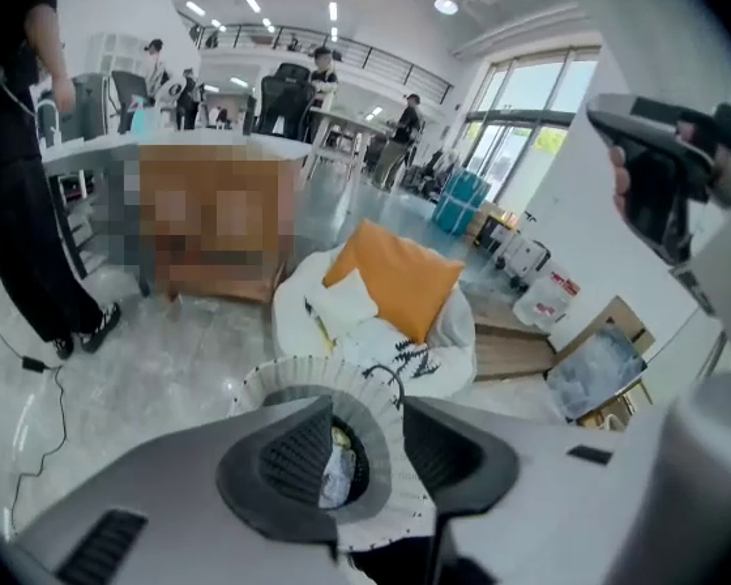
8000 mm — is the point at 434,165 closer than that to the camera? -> Yes.
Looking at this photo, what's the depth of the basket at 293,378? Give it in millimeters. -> It's about 460 mm away.
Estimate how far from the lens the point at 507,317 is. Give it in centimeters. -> Estimated at 154.6 cm.
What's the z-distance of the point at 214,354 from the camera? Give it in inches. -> I'd estimate 28.5 in.
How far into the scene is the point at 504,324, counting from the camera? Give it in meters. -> 1.431 m or so.
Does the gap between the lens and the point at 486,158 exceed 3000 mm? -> Yes.
